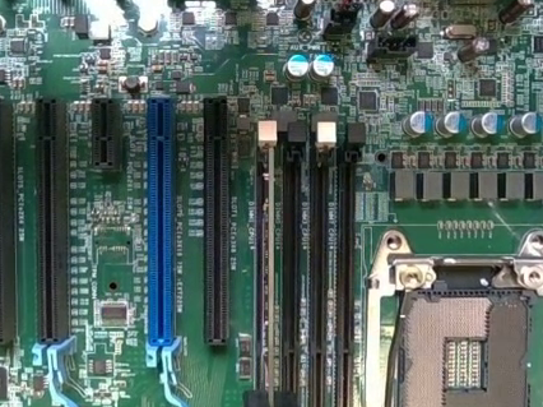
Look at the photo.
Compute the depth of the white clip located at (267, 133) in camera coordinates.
The distance from the camera to the white clip located at (267, 133) is 6.8 in.

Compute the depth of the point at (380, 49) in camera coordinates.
The distance from the camera to the point at (380, 49) is 7.5 in.

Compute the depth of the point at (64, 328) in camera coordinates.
The distance from the camera to the point at (64, 328) is 7.2 in.

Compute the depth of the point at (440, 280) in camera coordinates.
The distance from the camera to the point at (440, 280) is 7.7 in.

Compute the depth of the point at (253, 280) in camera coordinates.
The distance from the camera to the point at (253, 280) is 7.5 in.

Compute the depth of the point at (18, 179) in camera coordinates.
The distance from the camera to the point at (18, 179) is 7.2 in.

